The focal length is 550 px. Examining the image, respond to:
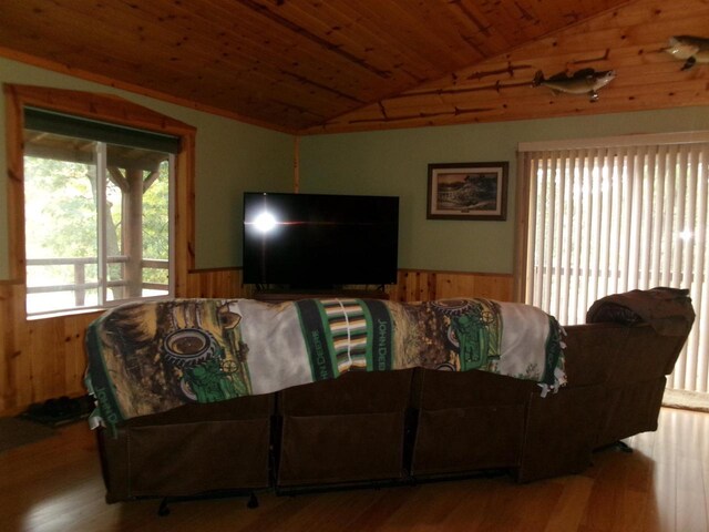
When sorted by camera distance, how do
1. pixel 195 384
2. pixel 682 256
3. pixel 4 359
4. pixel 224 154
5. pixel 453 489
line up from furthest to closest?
pixel 224 154
pixel 682 256
pixel 4 359
pixel 453 489
pixel 195 384

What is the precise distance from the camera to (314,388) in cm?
235

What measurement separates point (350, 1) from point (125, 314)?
8.56 ft

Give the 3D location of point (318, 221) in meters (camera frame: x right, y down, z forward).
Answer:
(-0.34, -0.43, 5.30)

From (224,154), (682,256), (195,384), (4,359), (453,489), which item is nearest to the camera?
(195,384)

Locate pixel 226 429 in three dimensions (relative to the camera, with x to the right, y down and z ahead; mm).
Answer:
(-537, 686, 2328)

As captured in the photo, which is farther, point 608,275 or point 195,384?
point 608,275

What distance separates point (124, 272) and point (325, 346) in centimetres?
412

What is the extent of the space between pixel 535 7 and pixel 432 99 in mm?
1345

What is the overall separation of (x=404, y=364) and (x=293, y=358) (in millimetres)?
484

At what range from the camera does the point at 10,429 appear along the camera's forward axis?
3.36 metres

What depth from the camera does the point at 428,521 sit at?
242 centimetres

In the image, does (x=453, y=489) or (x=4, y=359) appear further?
(x=4, y=359)

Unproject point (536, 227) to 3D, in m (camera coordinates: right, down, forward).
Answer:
(1.66, -0.35, 5.06)

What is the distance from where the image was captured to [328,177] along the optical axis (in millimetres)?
6141

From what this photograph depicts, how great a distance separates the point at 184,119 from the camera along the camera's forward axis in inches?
189

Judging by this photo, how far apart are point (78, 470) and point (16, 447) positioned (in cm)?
54

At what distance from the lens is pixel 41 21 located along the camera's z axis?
326 centimetres

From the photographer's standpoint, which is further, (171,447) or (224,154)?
(224,154)

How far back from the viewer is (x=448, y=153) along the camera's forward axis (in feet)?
18.0

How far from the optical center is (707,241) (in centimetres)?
437

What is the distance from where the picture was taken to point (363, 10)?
383 cm

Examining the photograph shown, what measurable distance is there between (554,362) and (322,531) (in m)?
1.27
